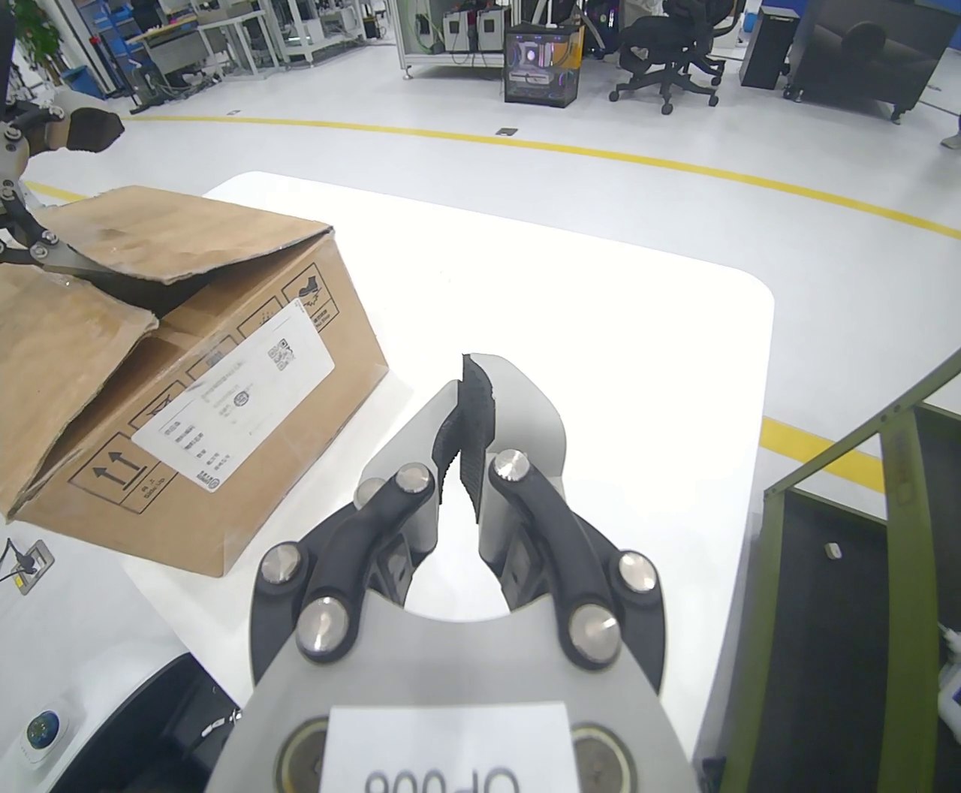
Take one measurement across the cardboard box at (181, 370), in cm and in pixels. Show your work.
Actual size ~ 26.1 cm
Edges: (142, 556), (218, 202)
Size in pixels = sqrt((218 - 142)**2 + (556 - 202)**2) = 362 px
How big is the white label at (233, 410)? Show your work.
Actual size ~ 12.8 cm
Edges: (170, 466), (318, 336)
Size in pixels = sqrt((318 - 170)**2 + (466 - 336)**2) = 197 px
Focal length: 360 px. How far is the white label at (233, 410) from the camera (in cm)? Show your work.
Distance from the camera = focal length * actual size / size in pixels = 360 * 12.8 / 197 = 23.4 cm
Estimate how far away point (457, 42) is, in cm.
263.2
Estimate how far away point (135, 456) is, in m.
0.196
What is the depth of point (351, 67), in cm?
346.2
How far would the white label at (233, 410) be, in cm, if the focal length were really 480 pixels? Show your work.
Distance from the camera = focal length * actual size / size in pixels = 480 * 12.8 / 197 = 31.2 cm
